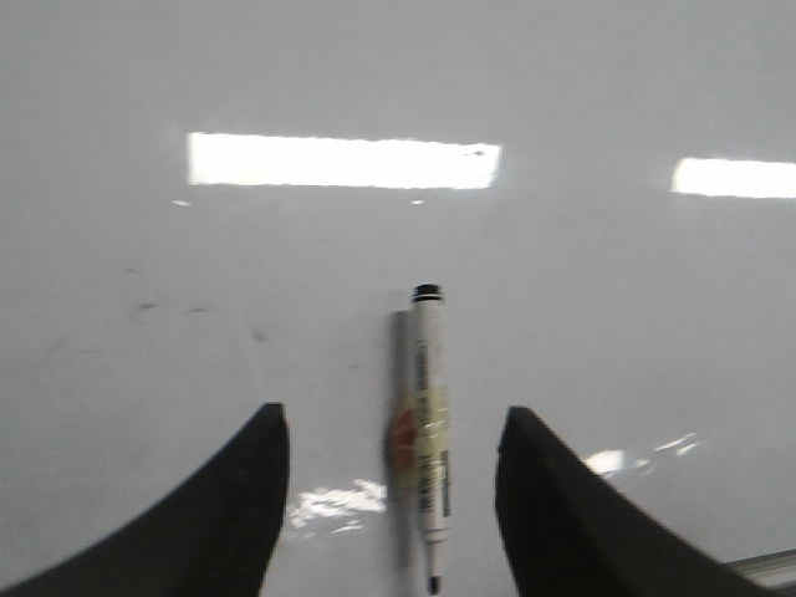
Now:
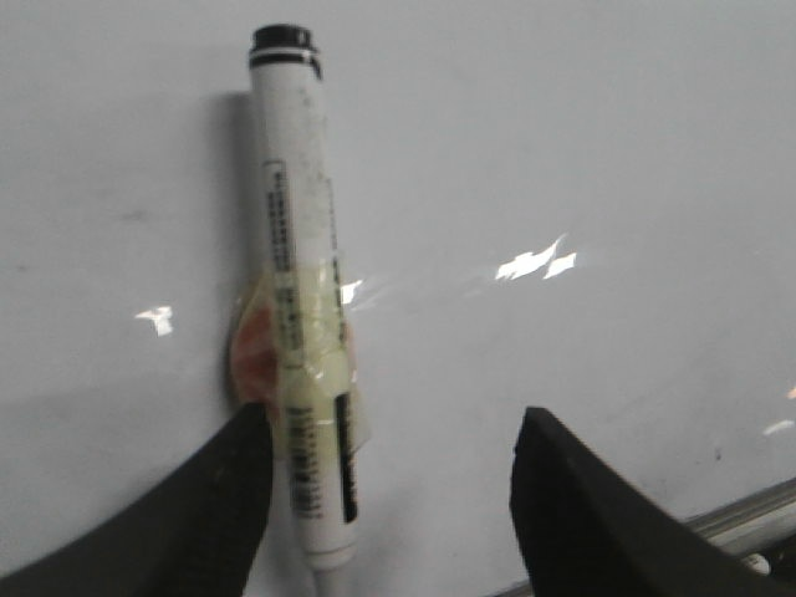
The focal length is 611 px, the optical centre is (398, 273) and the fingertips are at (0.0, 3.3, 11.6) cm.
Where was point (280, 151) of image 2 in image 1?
[425, 336]
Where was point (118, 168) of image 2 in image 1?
[350, 344]
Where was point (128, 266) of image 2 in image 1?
[348, 389]
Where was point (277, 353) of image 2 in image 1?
[415, 430]
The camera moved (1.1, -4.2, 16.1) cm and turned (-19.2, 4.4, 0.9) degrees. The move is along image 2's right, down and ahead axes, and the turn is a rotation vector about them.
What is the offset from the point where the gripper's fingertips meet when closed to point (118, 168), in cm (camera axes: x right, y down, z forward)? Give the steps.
Same point in image 1: (350, 344)
Lens distortion: small
Without the rotation = (350, 344) rotated by (19.2, -4.4, -0.9) degrees = (300, 138)
Parallax in x = 300 − 118 = 182 px
Pixels from centre = 300 − 398 = -98 px
Depth = (focal length × move right − pixels from centre × move ahead) / parallax = (611 × 1.1 − (-98) × 16.1) / 182 = (672.1 − (-1577.8)) / 182 = 2249.9 / 182 = 12.4 cm
Right of the camera = (x − centre x) × depth / focal length = (118 − 398) × 12.4 / 611 = -5.7 cm
Down from the camera = (y − centre y) × depth / focal length = (168 − 273) × 12.4 / 611 = -2.1 cm
Offset = (right, down, depth) − fingertips = (-5.7, -2.1, 12.4) − (0.0, 3.3, 11.6) = (-5.7, -5.4, 0.8) cm
Between the fingers? no
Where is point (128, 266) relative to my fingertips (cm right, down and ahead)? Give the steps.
Same point in image 1: (348, 389)
Lens distortion: small
Without the rotation = (348, 389) rotated by (19.2, -4.4, -0.9) degrees = (301, 183)
Parallax in x = 301 − 128 = 173 px
Pixels from centre = 301 − 398 = -97 px
Depth = (focal length × move right − pixels from centre × move ahead) / parallax = (611 × 1.1 − (-97) × 16.1) / 173 = (672.1 − (-1561.7)) / 173 = 2233.8 / 173 = 12.9 cm
Right of the camera = (x − centre x) × depth / focal length = (128 − 398) × 12.9 / 611 = -5.7 cm
Down from the camera = (y − centre y) × depth / focal length = (266 − 273) × 12.9 / 611 = -0.1 cm
Offset = (right, down, depth) − fingertips = (-5.7, -0.1, 12.9) − (0.0, 3.3, 11.6) = (-5.7, -3.4, 1.3) cm
Between the fingers? no
